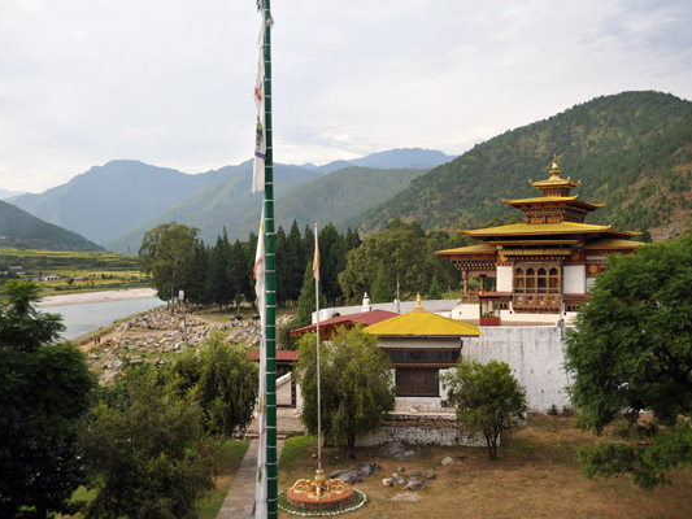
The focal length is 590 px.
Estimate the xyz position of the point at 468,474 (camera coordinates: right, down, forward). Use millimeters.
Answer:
(3582, 6308, 17332)

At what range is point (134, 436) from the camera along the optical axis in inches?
504

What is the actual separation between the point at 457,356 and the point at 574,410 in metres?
4.83

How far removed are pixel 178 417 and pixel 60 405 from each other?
261 cm

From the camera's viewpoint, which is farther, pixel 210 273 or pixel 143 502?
pixel 210 273

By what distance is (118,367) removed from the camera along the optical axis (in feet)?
116

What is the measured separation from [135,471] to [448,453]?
10504 mm

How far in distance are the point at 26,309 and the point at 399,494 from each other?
1031cm

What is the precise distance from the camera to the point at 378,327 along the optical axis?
74.4ft

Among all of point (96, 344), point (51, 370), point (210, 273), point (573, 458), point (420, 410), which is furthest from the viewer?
point (210, 273)

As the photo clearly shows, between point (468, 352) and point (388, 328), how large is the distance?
10.6 ft

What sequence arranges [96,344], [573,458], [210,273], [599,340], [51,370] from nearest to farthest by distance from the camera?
[51,370], [599,340], [573,458], [96,344], [210,273]

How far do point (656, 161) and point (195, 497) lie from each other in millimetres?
82514

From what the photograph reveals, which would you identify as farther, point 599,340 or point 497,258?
point 497,258

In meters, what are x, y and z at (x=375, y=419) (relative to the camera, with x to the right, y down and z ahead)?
(0.96, 5.18, 19.04)

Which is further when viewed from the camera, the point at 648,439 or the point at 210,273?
the point at 210,273

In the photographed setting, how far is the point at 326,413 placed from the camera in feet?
62.4

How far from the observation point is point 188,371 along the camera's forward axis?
65.2ft

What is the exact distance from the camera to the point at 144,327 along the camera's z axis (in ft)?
175

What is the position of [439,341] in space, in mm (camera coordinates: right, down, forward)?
(3533, 3118, 22317)

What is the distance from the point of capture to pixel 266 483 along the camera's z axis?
336 inches

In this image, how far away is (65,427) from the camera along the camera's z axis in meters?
11.7

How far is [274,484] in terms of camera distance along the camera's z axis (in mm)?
8666
